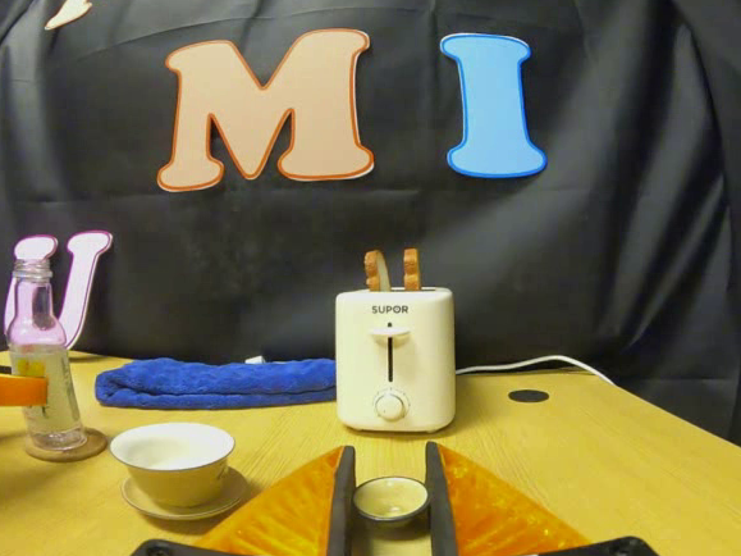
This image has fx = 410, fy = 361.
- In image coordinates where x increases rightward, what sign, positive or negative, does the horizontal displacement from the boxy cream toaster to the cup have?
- negative
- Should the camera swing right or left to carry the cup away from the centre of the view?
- right
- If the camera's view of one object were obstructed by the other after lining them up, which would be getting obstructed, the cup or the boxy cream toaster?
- the boxy cream toaster
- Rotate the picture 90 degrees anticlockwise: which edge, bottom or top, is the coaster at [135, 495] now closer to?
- bottom
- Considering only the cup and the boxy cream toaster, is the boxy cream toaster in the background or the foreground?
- the background
